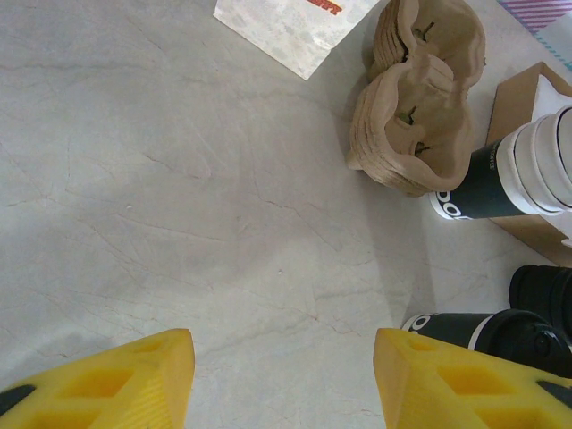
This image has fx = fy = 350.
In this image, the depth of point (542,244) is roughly 441 millimeters.
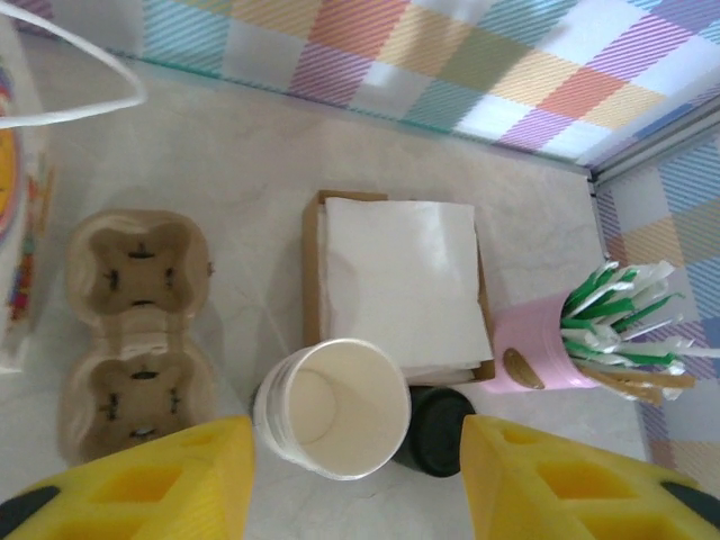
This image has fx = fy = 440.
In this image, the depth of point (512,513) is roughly 65 millimeters.
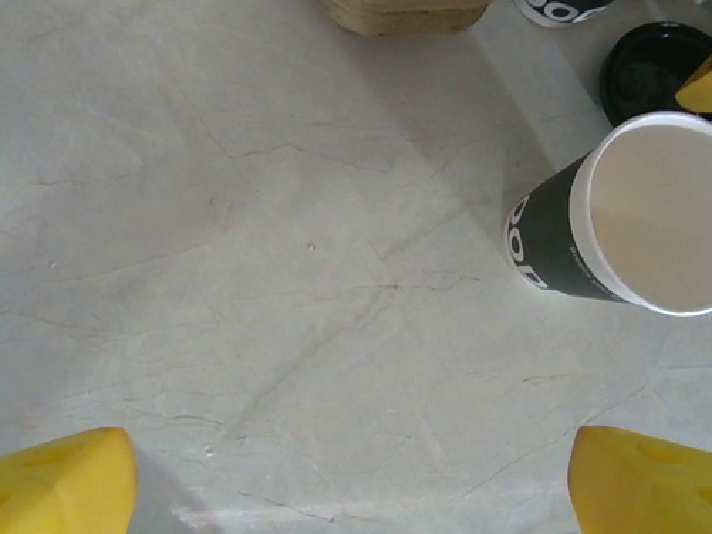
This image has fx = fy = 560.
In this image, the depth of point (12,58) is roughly 296 millimeters.
